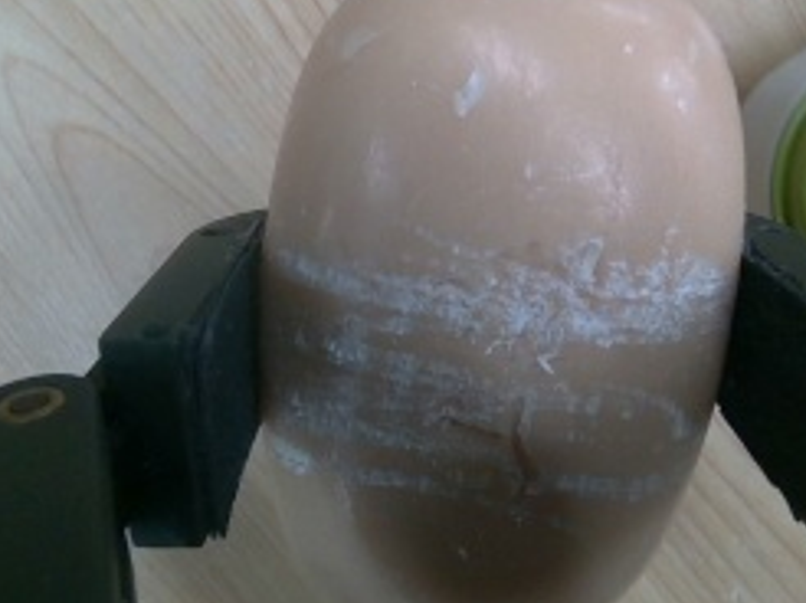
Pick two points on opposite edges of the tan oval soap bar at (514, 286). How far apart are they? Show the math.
Actual size ~ 5.5 cm
Edge pixels: (263, 286), (735, 286)
Size in pixels = 735 - 263 = 472 px
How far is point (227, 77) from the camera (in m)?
0.136
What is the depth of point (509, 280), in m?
0.074
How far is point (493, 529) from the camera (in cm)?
8.3
